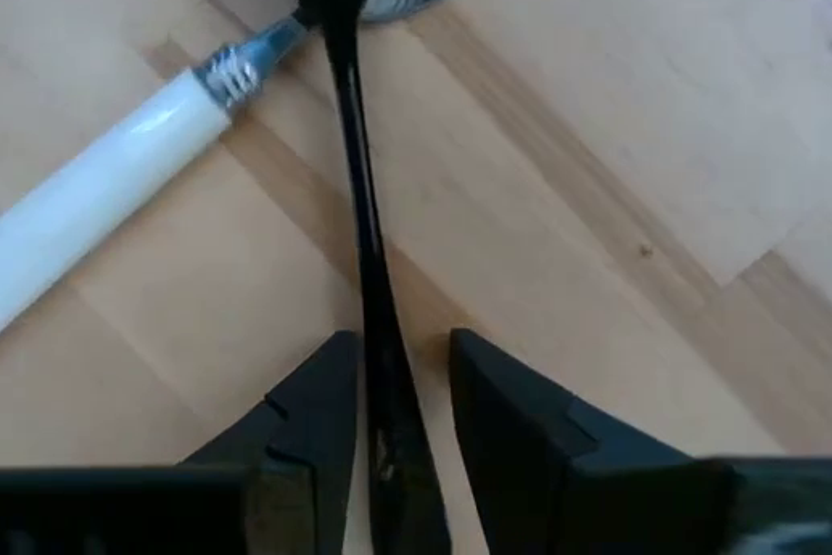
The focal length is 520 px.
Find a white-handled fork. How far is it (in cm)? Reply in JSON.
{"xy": [60, 235], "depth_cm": 9.9}
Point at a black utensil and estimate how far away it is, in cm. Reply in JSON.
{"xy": [356, 169], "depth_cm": 9.8}
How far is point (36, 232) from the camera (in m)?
0.099
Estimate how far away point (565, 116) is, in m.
0.102
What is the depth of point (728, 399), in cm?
11.0
